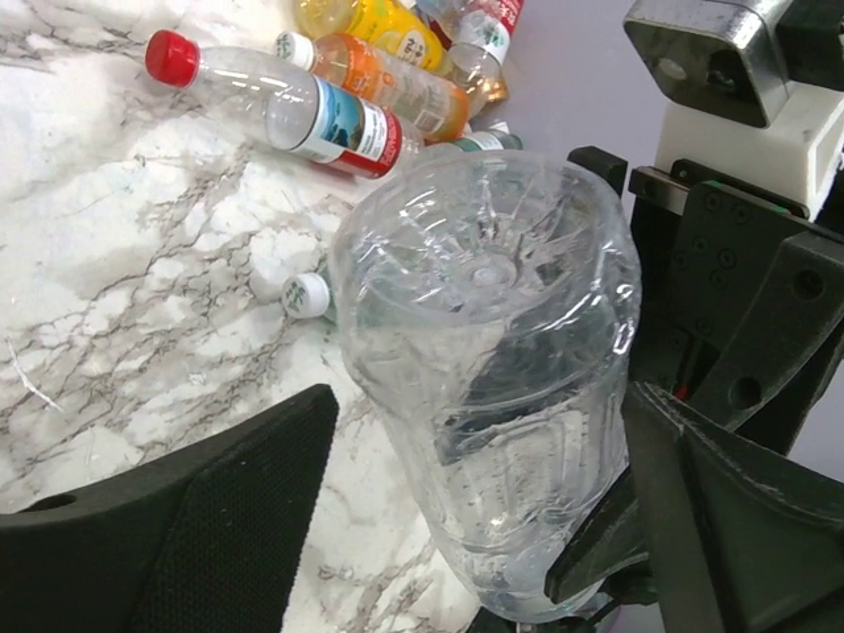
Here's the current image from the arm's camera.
### If the red cap at (172, 52) is towed to the left on screen, is it being pulled toward the orange bottle at (389, 82)?
A. no
B. yes
A

### If a visual-servo error is the orange bottle at (389, 82)'s pixel position minus the red cap at (172, 52)'s, does the x part of that error point right or left?
A. left
B. right
B

